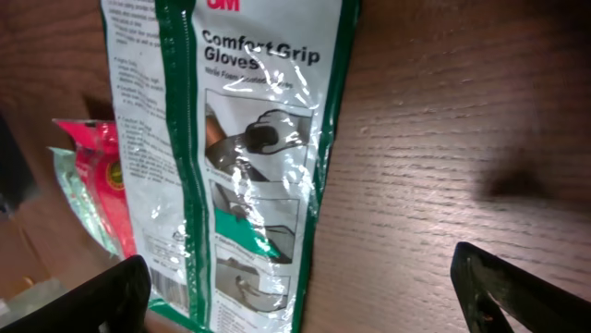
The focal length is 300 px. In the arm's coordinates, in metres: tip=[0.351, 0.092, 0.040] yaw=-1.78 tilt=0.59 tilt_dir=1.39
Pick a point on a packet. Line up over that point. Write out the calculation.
Packet: pixel (228, 92)
Spot straight below the gripper: (358, 202)
Offset right in the image ≈ -0.052 m
Offset up in the image ≈ 0.046 m
Image right, in the arm's axes = (cos(yaw), sin(yaw)) = (cos(-1.78), sin(-1.78)) = (-0.208, -0.978)
Image up, in the arm's axes = (-sin(yaw), cos(yaw)) = (0.978, -0.208)
Move = offset right × image right + offset up × image up = -0.052 × (-0.208, -0.978) + 0.046 × (0.978, -0.208) = (0.056, 0.041) m
Goal = tip + move = (0.351, 0.092) + (0.056, 0.041) = (0.407, 0.133) m
Distance to move = √(0.056² + 0.041²) = 0.069 m
Lined up already (within 0.02 m)? 0.069 ≥ 0.02, so no
